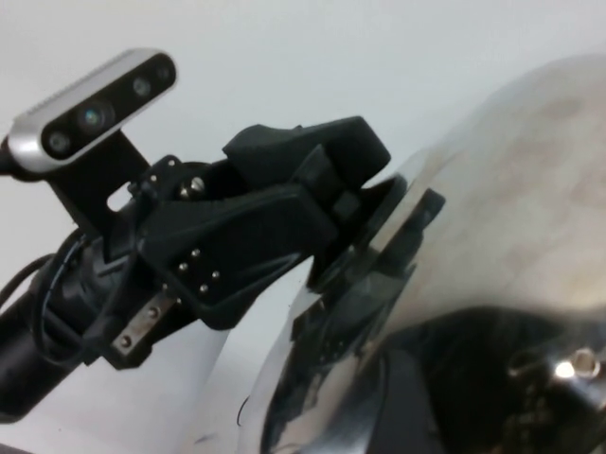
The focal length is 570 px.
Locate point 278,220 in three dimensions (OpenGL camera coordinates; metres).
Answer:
(-0.006, 0.007, -0.189)

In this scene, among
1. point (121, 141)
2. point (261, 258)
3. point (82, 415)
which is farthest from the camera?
point (82, 415)

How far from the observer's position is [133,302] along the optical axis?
220mm

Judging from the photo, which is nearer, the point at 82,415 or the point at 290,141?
the point at 290,141

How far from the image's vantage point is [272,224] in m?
0.191

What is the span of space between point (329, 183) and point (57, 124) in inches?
4.55

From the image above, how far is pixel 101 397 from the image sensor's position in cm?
128.6

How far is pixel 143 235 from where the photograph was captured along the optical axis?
20.9cm

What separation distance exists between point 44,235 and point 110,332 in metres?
0.844

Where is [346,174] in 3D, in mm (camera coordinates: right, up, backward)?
(20, 28, -233)

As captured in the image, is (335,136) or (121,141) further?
(121,141)

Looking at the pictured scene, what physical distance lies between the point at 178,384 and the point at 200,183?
119.3 centimetres

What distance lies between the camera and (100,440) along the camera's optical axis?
4.153 feet

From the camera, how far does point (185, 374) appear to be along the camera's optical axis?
137.1 cm

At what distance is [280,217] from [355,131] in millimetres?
58

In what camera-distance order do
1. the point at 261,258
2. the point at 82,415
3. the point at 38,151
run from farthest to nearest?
the point at 82,415, the point at 38,151, the point at 261,258

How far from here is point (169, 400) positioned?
1343mm

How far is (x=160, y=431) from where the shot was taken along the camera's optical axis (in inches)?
51.91

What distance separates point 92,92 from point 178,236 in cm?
9.1

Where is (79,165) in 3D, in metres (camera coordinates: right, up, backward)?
(-0.099, 0.035, -0.259)

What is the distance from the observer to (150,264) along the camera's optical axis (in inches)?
8.25

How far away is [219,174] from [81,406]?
1.170 m

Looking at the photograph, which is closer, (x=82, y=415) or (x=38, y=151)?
(x=38, y=151)
